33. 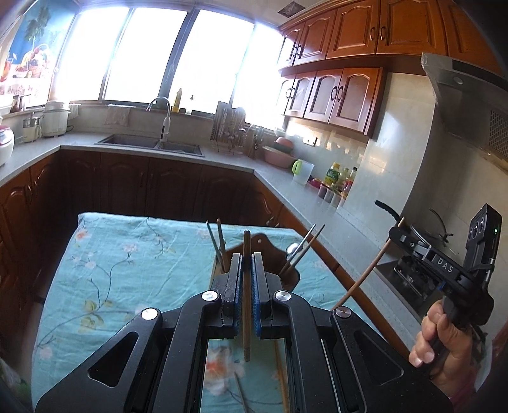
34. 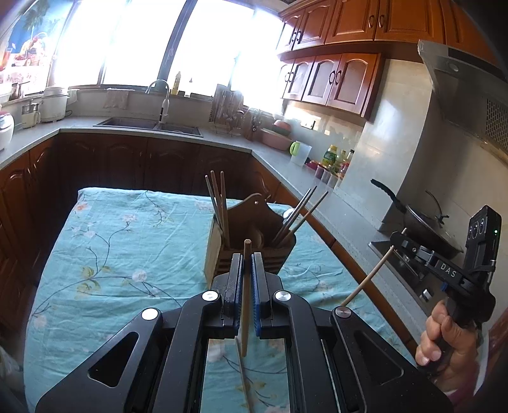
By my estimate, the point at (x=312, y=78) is 1114 millimeters from the camera.
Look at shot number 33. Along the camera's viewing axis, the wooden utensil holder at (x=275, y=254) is 358 millimeters out.
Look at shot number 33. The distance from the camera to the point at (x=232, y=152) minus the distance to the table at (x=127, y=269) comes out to 1257 millimeters.
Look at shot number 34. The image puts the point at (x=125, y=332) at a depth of 52 millimeters.
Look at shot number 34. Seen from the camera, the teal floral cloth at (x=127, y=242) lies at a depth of 379 millimeters.
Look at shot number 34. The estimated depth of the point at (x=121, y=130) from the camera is 974 millimeters.
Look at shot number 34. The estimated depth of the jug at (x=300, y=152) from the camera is 1312 millimeters.
